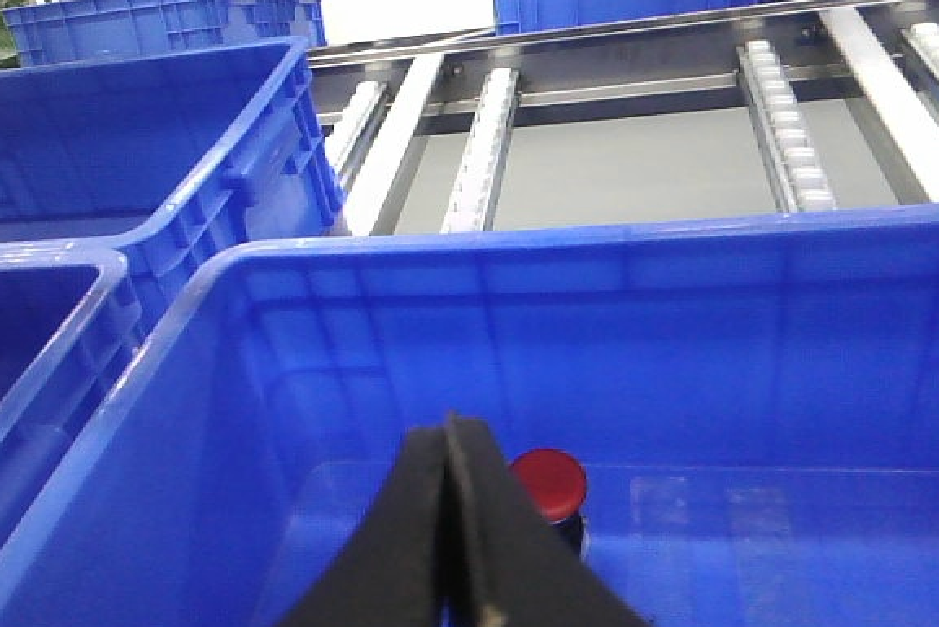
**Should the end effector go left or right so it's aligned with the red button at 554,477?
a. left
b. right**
b

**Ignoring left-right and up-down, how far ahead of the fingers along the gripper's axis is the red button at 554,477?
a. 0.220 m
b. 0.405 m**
a

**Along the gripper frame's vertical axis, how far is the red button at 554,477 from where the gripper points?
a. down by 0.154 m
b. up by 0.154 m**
a

